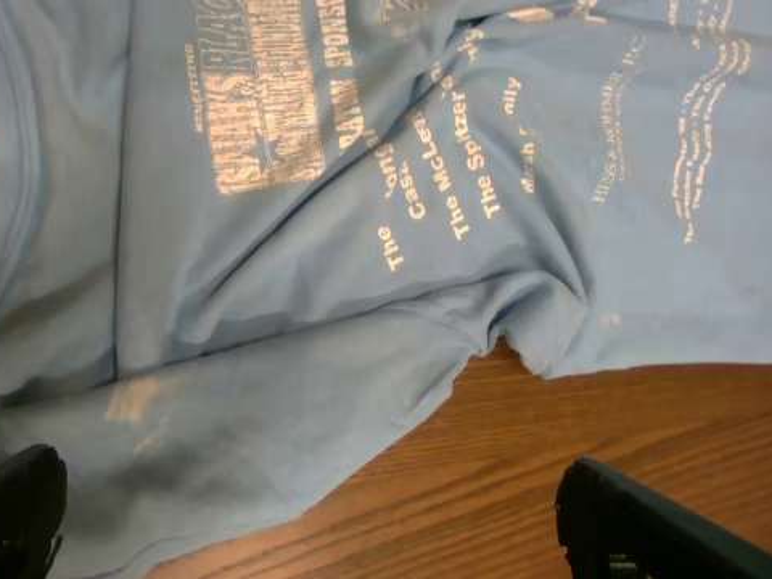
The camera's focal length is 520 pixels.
Input: How far forward until the jaws are level with the T-shirt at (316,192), in centimetres?
Output: 16.7 centimeters.
Input: how much do i slide the jaws over and up or down so they're lined up on the T-shirt
Report lengths in centimetres.
Output: Right by 0.0 centimeters, up by 0.7 centimeters.
